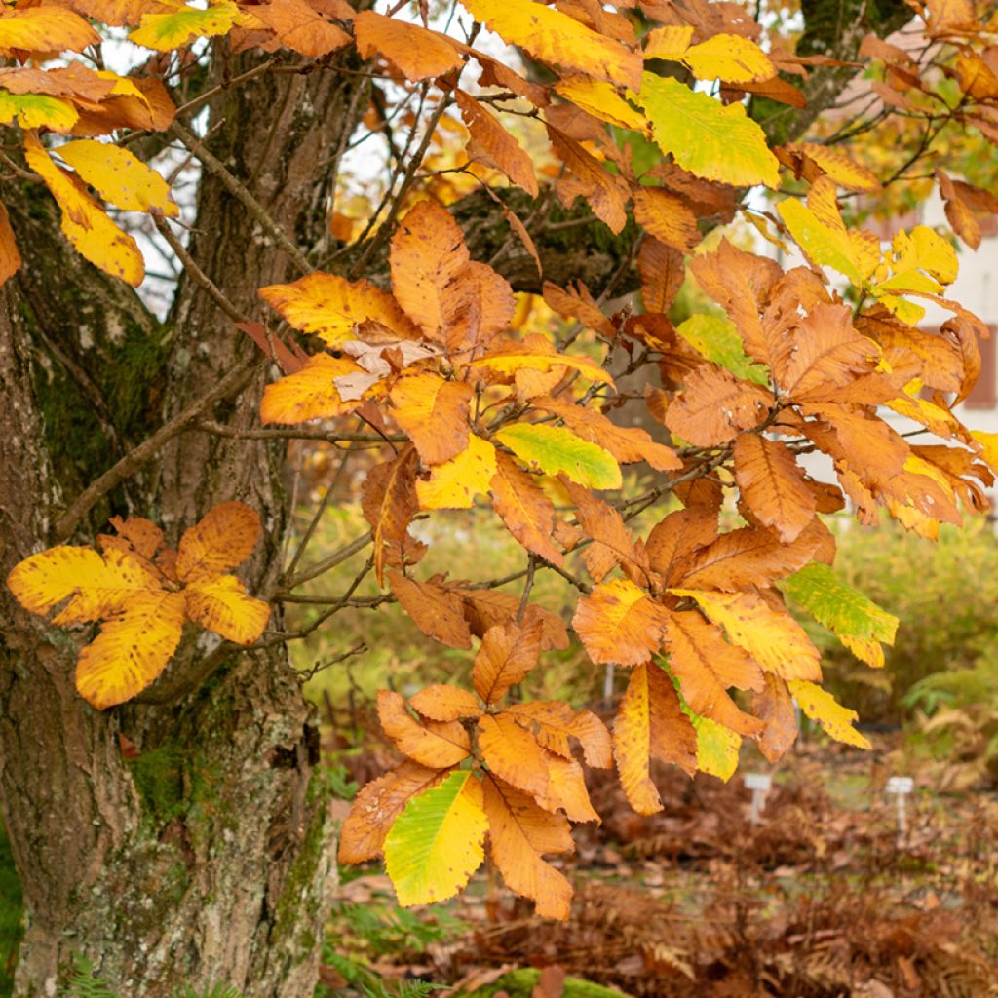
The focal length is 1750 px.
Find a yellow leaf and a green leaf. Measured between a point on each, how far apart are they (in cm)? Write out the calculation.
Yellow leaf: at (650, 735), depth ≈ 163.4 cm
Green leaf: at (438, 841), depth ≈ 152.4 cm
Offset across the image ≈ 21.0 cm
Depth offset = 163.4 − 152.4 = 11.0 cm
Straight-line distance = √(offset across the image² + depth offset²) = √(21.0² + 11.0²) = 23.7 cm
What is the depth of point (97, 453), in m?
2.71
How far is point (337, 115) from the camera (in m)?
2.69
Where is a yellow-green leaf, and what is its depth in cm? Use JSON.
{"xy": [708, 134], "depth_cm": 173.6}
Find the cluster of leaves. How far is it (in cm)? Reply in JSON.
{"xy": [144, 595], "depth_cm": 199.4}
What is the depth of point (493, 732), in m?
1.59
